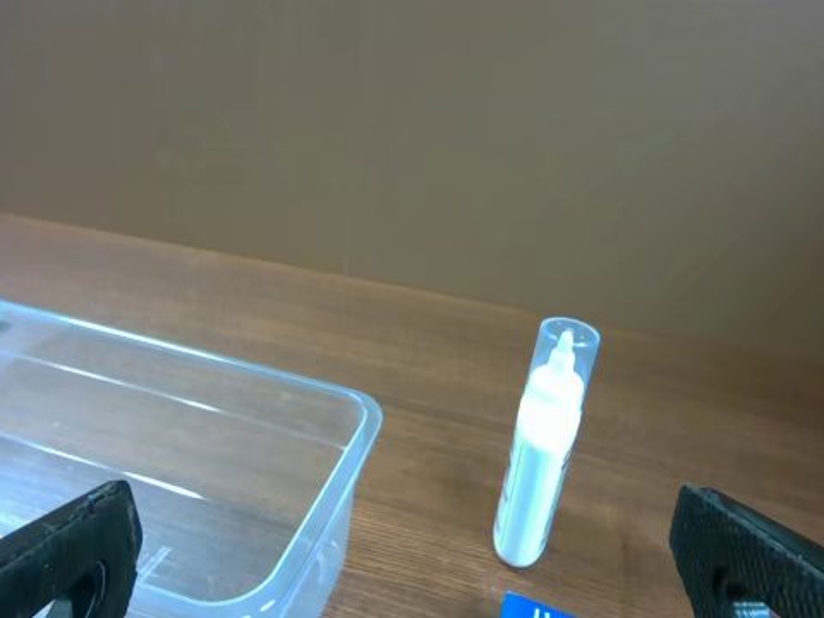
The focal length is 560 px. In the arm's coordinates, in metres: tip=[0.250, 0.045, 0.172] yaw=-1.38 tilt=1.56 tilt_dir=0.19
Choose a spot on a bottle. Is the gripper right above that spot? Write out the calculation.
Bottle: at (565, 354)
Going straight down, the gripper lands: below the picture
Offset right in the picture ~ 0.075 m
Offset up in the picture ~ 0.164 m
Picture right, in the arm's axes = (cos(yaw), sin(yaw)) = (cos(-1.38), sin(-1.38)) = (0.190, -0.982)
Picture up, in the arm's axes = (-sin(yaw), cos(yaw)) = (0.982, 0.190)
Move = offset right * picture right + offset up * picture up = 0.075 * (0.190, -0.982) + 0.164 * (0.982, 0.190) = (0.175, -0.042) m
Goal = tip + move = (0.250, 0.045) + (0.175, -0.042) = (0.425, 0.003) m
Length of the move = sqrt(0.175**2 + (-0.042)**2) = 0.180 m
Lined up (within 0.02 m)? 0.180 >= 0.02, so no
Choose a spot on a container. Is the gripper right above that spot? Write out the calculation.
Container: at (66, 404)
Going straight down, the gripper lands: below the picture
Offset right in the picture ~ -0.232 m
Offset up in the picture ~ 0.250 m
Picture right, in the arm's axes = (cos(yaw), sin(yaw)) = (cos(-1.38), sin(-1.38)) = (0.190, -0.982)
Picture up, in the arm's axes = (-sin(yaw), cos(yaw)) = (0.982, 0.190)
Move = offset right * picture right + offset up * picture up = -0.232 * (0.190, -0.982) + 0.250 * (0.982, 0.190) = (0.201, 0.275) m
Goal = tip + move = (0.250, 0.045) + (0.201, 0.275) = (0.451, 0.320) m
Length of the move = sqrt(0.201**2 + 0.275**2) = 0.341 m
Lined up (within 0.02 m)? 0.341 >= 0.02, so no
